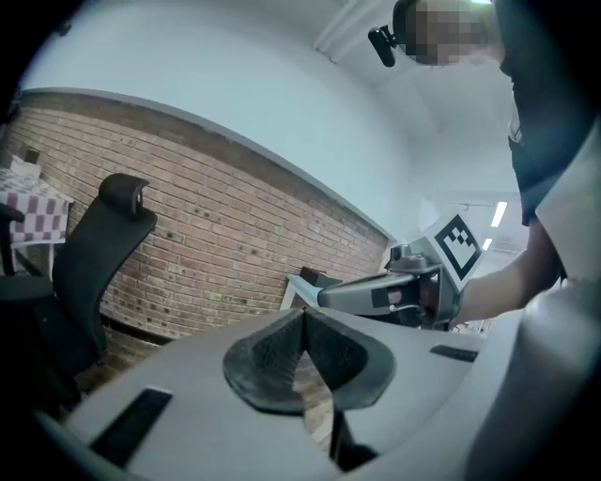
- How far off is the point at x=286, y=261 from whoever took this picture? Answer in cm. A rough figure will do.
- 99 cm.
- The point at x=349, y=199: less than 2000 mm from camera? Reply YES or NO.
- YES.
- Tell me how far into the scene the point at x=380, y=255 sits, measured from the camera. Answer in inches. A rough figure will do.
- 63 in.
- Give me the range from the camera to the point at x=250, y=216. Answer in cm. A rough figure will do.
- 84 cm.
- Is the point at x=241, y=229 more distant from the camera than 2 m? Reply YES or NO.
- NO.
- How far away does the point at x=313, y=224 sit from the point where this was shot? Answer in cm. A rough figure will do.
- 107 cm.
